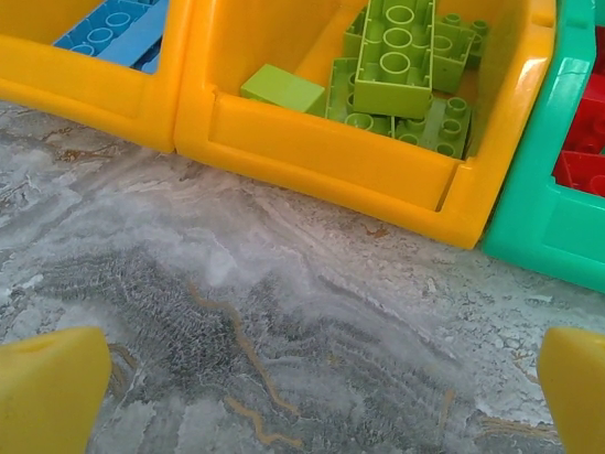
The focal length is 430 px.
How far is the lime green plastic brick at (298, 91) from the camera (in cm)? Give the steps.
True size: about 3.3 cm
Opposite edges: (251, 79), (324, 99)
Size in the image = sqrt((324 - 251)^2 + (99 - 79)^2) = 76 px
Depth = focal length * true size / size in the image = 430 * 3.3 / 76 = 18.7 cm
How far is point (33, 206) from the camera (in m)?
0.190
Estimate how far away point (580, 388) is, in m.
0.080
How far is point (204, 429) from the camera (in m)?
0.137
